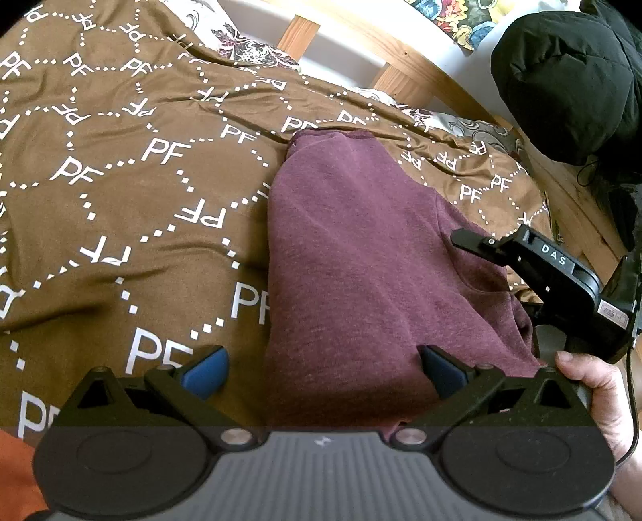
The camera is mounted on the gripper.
- Any idea how far the wooden bed rail seen at 401,67 is from the maroon sweatshirt seen at 361,256?
- 0.464 meters
- how far the point at 224,293 from the point at 503,339
- 0.183 meters
- Which is closest to the camera between the point at 348,76 and the maroon sweatshirt seen at 361,256?
- the maroon sweatshirt seen at 361,256
